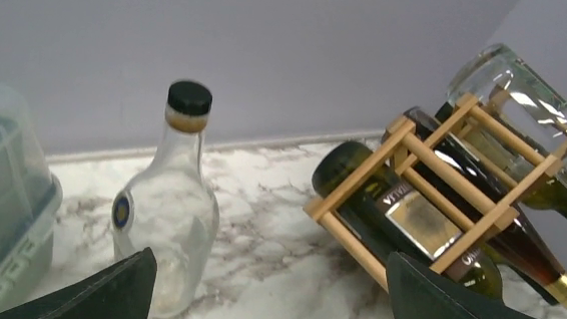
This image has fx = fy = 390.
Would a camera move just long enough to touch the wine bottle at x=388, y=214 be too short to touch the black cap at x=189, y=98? no
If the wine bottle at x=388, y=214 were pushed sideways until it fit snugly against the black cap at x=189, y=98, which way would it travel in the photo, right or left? left
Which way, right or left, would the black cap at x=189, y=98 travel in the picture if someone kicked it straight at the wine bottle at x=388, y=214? right
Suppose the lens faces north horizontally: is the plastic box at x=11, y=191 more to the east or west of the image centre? west
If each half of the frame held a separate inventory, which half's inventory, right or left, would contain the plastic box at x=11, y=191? left
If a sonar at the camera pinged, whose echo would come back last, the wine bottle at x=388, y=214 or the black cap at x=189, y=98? the wine bottle
